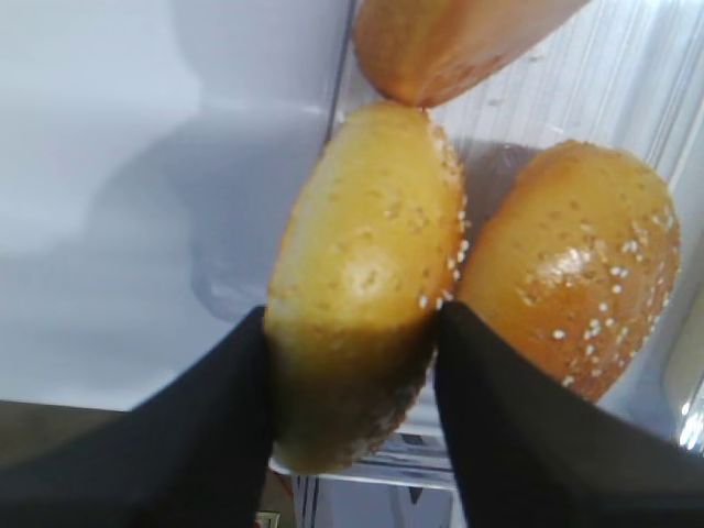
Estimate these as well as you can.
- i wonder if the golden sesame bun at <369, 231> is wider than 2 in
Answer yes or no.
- no
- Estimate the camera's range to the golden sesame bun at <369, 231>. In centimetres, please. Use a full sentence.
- The camera sees the golden sesame bun at <369, 231> at a depth of 9.7 cm.
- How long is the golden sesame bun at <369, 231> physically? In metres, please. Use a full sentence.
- Along its longest axis, the golden sesame bun at <369, 231> measures 0.081 m.
